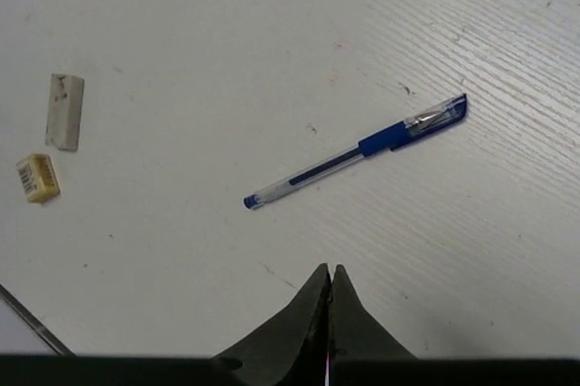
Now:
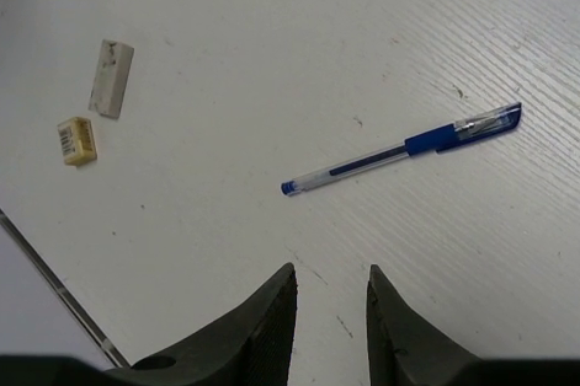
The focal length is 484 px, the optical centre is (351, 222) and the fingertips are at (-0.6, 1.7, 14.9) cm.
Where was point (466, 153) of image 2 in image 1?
[419, 148]
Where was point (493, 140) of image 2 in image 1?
[443, 133]
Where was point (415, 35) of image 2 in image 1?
[357, 37]
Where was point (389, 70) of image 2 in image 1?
[336, 75]
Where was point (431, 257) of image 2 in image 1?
[398, 254]
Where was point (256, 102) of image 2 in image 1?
[211, 120]
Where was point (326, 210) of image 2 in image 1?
[291, 220]
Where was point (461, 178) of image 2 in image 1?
[417, 174]
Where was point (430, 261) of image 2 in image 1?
[397, 258]
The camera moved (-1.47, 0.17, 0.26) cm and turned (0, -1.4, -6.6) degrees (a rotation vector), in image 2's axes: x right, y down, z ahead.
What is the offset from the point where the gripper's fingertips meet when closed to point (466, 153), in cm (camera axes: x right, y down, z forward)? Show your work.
Same point in image 1: (419, 148)
Lens distortion: small
Corrected for the turn = (419, 148) rotated by (0, 1.4, 6.6) degrees = (439, 157)
Disparity in x = 439 - 466 = -27 px
Pixels from centre = 439 - 351 = 88 px
Depth = (focal length * move right - pixels from centre * move ahead) / disparity = (484 * (-1.47) - 88 * 0.26) / (-27) = (-711.48 - 22.88) / (-27) = -734.36 / (-27) = 27.2 cm
Right of the camera = (x - centre x) * depth / focal length = (466 - 351) * 27.2 / 484 = 6.5 cm
Down from the camera = (y - centre y) * depth / focal length = (153 - 222) * 27.2 / 484 = -3.9 cm
From the fingertips = (right, down, depth) - fingertips = (6.5, -3.9, 27.2) - (-0.6, 1.7, 14.9) = (7.1, -5.6, 12.3) cm
Between the fingers? no
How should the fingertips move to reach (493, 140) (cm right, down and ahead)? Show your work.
Same point in image 1: (443, 133)
Lens distortion: small
Corrected for the turn = (443, 133) rotated by (0, 1.4, 6.6) degrees = (465, 144)
Disparity in x = 465 - 493 = -28 px
Pixels from centre = 465 - 351 = 114 px
Depth = (focal length * move right - pixels from centre * move ahead) / disparity = (484 * (-1.47) - 114 * 0.26) / (-28) = (-711.48 - 29.64) / (-28) = -741.12 / (-28) = 26.5 cm
Right of the camera = (x - centre x) * depth / focal length = (493 - 351) * 26.5 / 484 = 7.8 cm
Down from the camera = (y - centre y) * depth / focal length = (140 - 222) * 26.5 / 484 = -4.5 cm
From the fingertips = (right, down, depth) - fingertips = (7.8, -4.5, 26.5) - (-0.6, 1.7, 14.9) = (8.4, -6.2, 11.6) cm
Between the fingers? no
